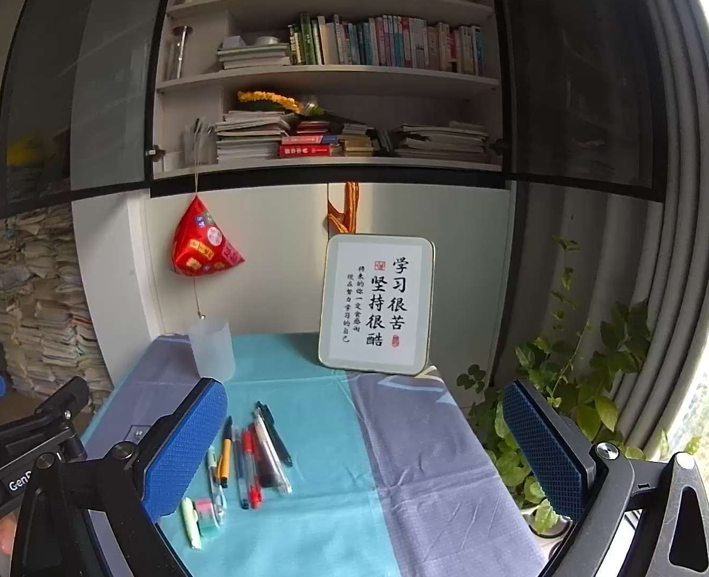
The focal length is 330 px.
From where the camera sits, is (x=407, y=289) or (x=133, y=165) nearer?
(x=407, y=289)

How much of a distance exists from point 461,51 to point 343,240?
2.669 feet

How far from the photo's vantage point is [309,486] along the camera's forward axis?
0.330m

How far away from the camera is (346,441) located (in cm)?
40.3

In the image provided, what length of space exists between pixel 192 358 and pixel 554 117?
38.80 inches

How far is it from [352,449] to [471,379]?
1.623 ft

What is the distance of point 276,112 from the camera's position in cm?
82.3

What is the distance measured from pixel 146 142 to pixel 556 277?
1.185 meters

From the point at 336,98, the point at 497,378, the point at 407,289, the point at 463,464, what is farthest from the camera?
the point at 497,378

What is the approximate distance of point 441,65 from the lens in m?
0.845

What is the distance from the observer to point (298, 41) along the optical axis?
2.573ft

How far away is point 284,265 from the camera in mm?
860

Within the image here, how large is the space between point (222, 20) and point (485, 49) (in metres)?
0.825

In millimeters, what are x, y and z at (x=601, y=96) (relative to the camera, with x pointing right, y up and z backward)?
(512, 401, -452)

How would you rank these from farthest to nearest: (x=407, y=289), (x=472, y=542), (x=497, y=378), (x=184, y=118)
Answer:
(x=497, y=378)
(x=184, y=118)
(x=407, y=289)
(x=472, y=542)

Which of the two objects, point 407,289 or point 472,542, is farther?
point 407,289

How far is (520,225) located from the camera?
887 mm

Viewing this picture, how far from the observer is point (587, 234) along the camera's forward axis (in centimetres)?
63.6

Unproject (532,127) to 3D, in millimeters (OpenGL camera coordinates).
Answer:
(477, 434, -711)

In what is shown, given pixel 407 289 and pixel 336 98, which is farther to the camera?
pixel 336 98

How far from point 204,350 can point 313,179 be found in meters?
0.514

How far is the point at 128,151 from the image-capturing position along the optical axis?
647mm

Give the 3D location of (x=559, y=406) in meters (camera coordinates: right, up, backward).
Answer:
(0.405, -0.236, -0.532)
